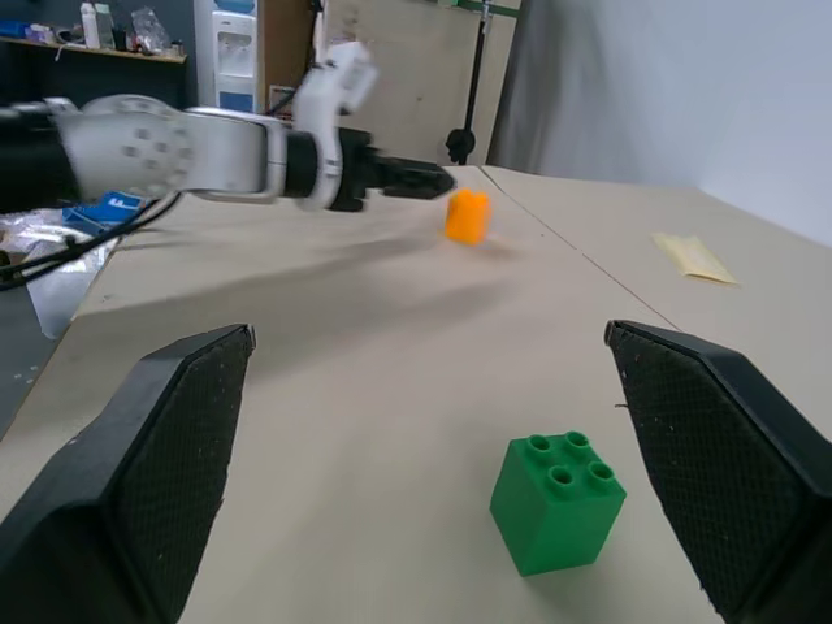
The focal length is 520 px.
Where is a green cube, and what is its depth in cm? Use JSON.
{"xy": [555, 499], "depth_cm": 16.7}
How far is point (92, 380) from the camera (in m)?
0.24
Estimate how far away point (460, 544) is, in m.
0.19
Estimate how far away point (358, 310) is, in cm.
32.8
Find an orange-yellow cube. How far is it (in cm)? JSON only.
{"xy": [469, 208], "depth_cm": 44.4}
